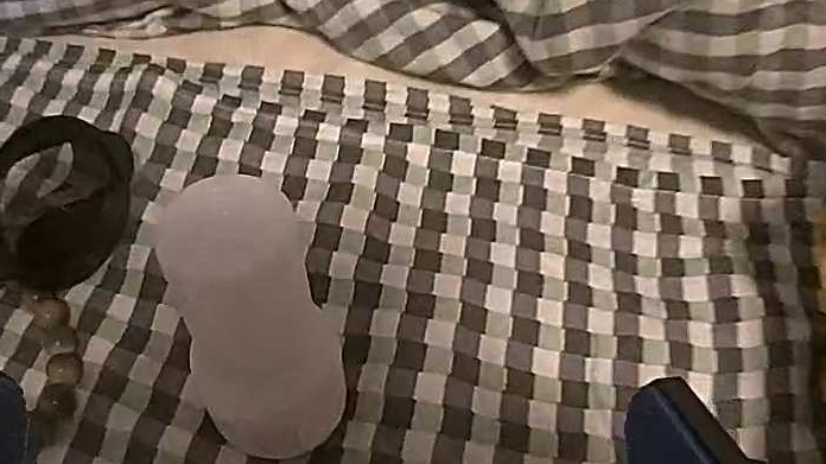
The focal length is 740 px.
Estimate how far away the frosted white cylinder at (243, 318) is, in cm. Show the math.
Actual span: about 3.1 cm
Edges: (190, 333), (312, 301)
Span in pixels = sqrt((312 - 190)^2 + (333 - 301)^2) = 126 px
Depth = focal length * actual span / span in pixels = 740 * 3.1 / 126 = 18.2 cm
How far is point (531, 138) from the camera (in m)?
0.294
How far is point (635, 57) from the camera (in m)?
0.272
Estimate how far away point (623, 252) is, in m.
0.262
